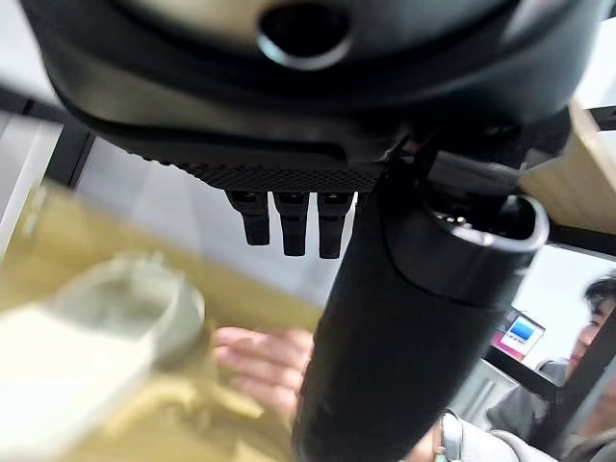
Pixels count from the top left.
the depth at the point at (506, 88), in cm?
5 centimetres.
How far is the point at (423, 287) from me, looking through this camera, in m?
0.06 metres.
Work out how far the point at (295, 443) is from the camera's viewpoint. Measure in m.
0.10 metres.
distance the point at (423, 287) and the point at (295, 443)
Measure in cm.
8 centimetres.
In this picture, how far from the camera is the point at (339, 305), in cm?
7 centimetres.
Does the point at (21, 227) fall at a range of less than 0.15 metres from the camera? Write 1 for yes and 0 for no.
0
